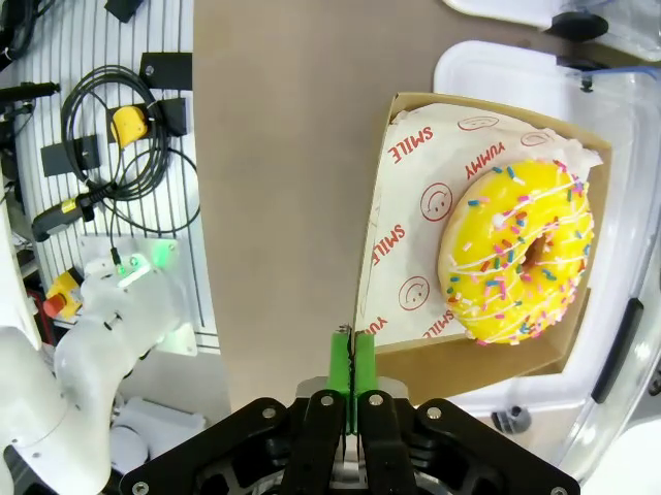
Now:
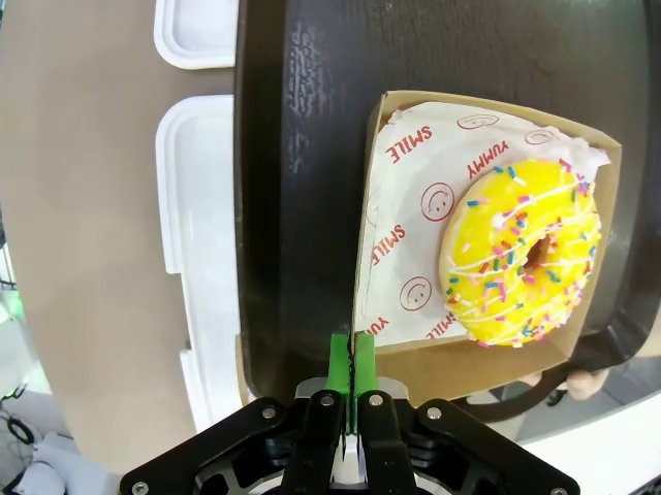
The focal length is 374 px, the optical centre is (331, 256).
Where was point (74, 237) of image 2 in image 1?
[303, 171]
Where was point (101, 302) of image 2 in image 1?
[324, 247]
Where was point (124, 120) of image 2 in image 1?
[384, 50]
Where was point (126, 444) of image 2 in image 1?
hidden
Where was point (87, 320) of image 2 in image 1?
[298, 267]
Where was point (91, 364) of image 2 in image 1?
[288, 318]
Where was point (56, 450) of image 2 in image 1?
[140, 414]
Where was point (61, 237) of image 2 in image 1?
[283, 170]
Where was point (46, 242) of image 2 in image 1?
[260, 176]
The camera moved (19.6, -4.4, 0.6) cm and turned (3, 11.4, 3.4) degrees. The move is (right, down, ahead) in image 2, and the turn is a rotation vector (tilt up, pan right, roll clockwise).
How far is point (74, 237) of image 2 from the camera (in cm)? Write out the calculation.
Same point in image 1: (303, 171)
Lens distortion: too large to triangulate
Depth ≈ 37.3 cm
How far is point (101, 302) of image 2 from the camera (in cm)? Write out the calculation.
Same point in image 1: (324, 247)
Lens distortion: too large to triangulate
Depth ≈ 40.3 cm
